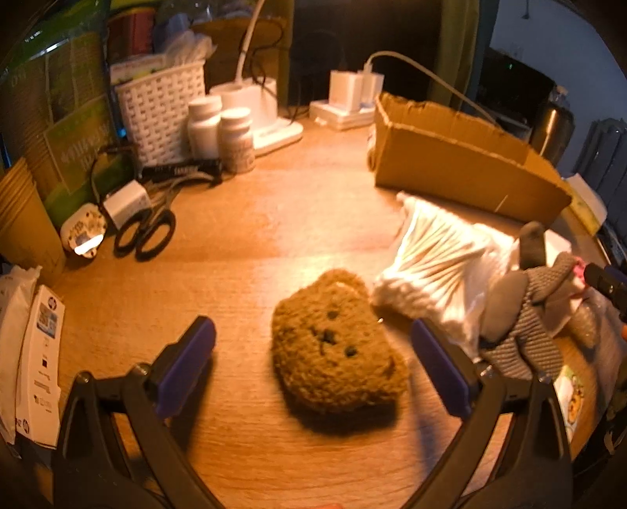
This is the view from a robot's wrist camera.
> If I'm looking through this camera, how far away is the surface at (257, 54) (cm)? Just the number.
24.7
> How far are the surface at (469, 197) and the surface at (482, 258) from each other (cm)? Just the number.
12.0
> Compute the depth of the surface at (211, 399) in camera coordinates. Measure in cm. Just the number.
9.9
> quick check: the surface at (205, 389) or the surface at (387, 197) closer to cam?
surface at (205, 389)
> For the surface at (469, 197) and the surface at (482, 258), which is farther from the camera?
surface at (469, 197)
> What's the camera's distance to the surface at (178, 156) (cm)? Just the number.
22.2
> How far from the surface at (205, 389) is the surface at (211, 399) (cm)? Just the number.
0.7
